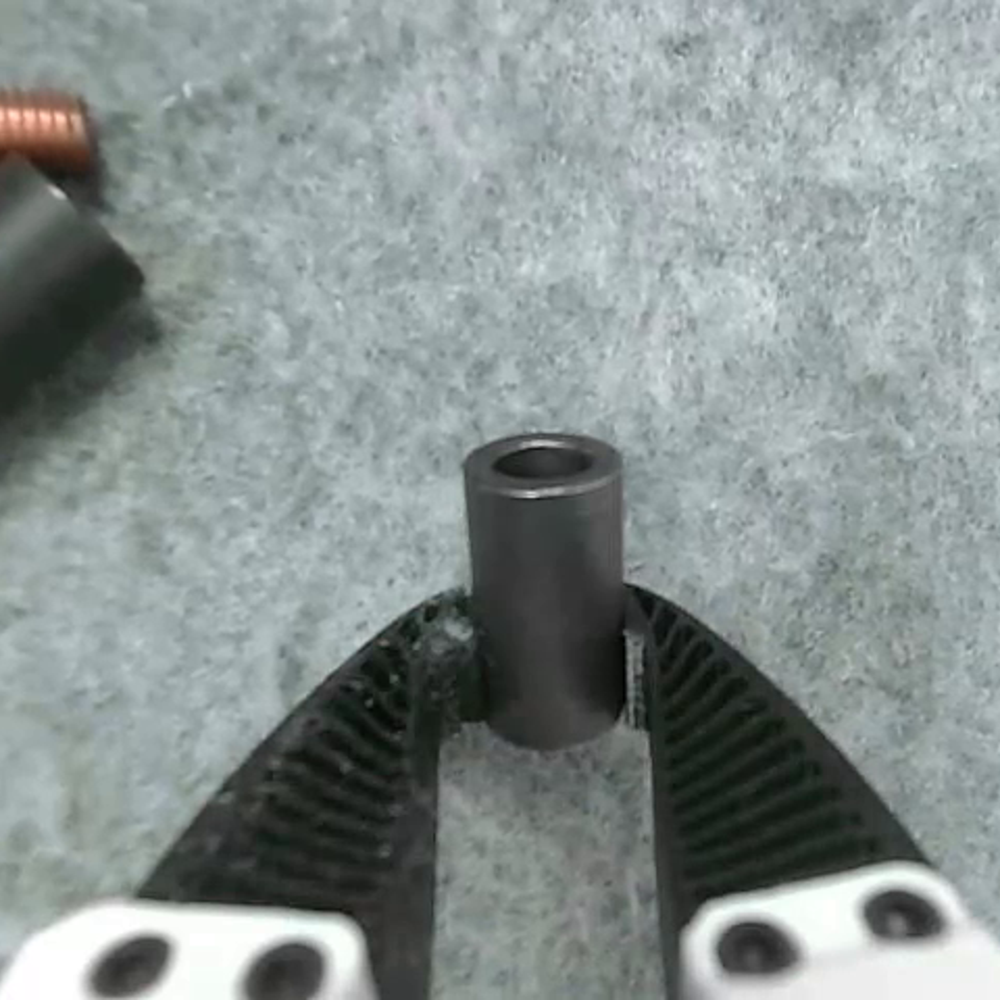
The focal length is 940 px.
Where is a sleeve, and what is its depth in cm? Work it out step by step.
Location: (548, 573)
Edge pixels: (540, 433), (557, 749)
Size in the image = sqrt((557 - 540)^2 + (749 - 433)^2) = 316 px
Real size ≈ 4.0 cm
Distance from the camera = focal length * real size / size in the image = 940 * 4.0 / 316 = 11.9 cm
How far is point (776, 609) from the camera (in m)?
0.15
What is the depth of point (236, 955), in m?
0.07
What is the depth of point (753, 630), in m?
0.15
